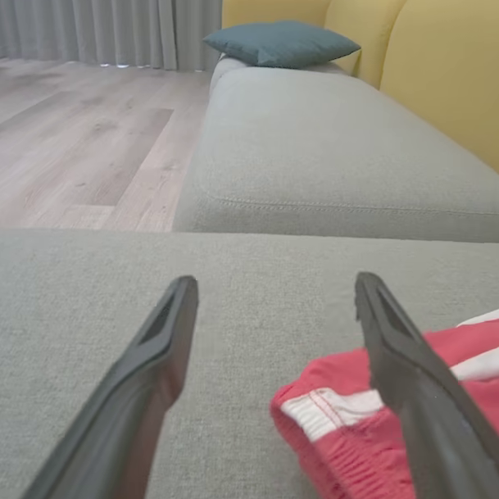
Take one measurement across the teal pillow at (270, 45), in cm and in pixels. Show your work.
True size ≈ 64.7 cm
Endpoints: (205, 45), (358, 45)
Size in pixels = 358 - 205 = 153 px
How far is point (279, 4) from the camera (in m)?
2.441
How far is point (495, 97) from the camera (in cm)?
79.8
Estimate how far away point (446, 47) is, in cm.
101.1
